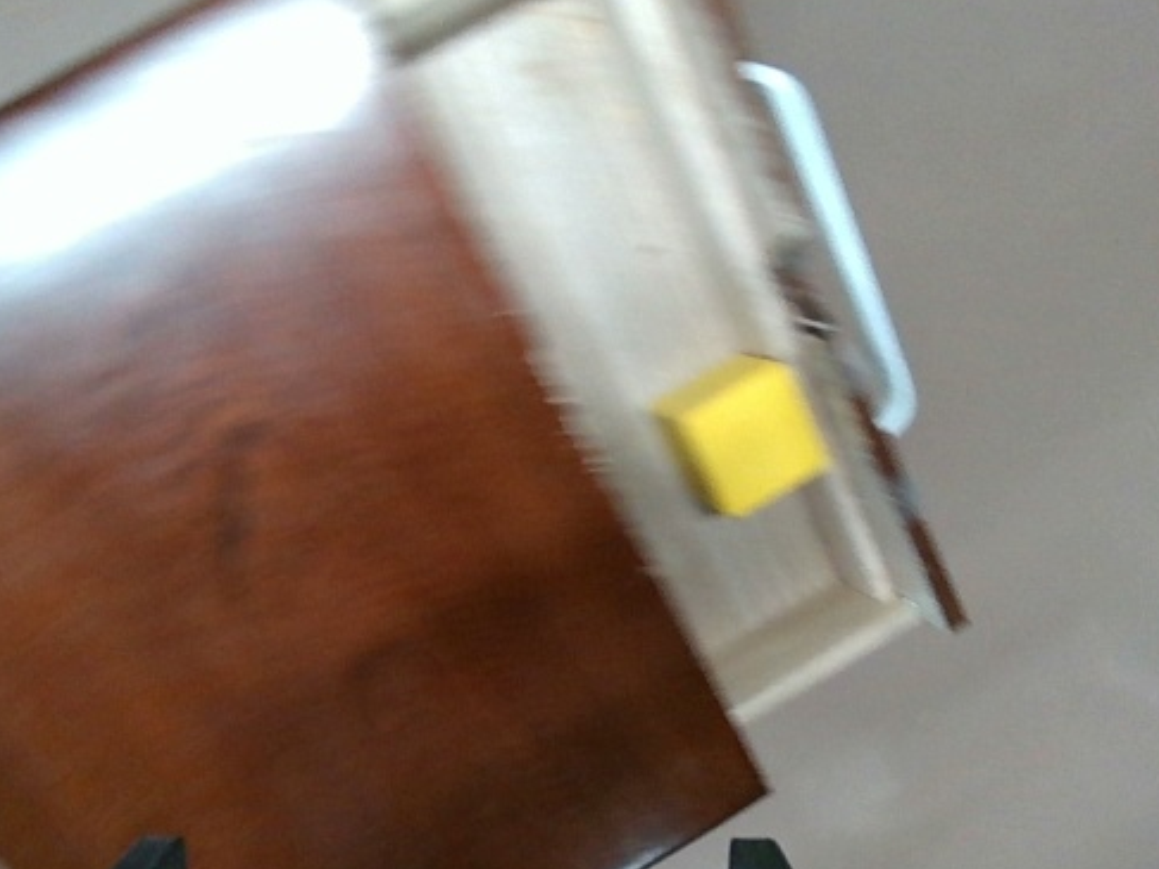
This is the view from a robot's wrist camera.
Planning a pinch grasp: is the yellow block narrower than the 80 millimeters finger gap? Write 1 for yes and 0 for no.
1

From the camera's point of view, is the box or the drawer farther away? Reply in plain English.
The drawer is deeper.

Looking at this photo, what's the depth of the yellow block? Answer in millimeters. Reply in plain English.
It's roughly 385 millimeters from the lens.

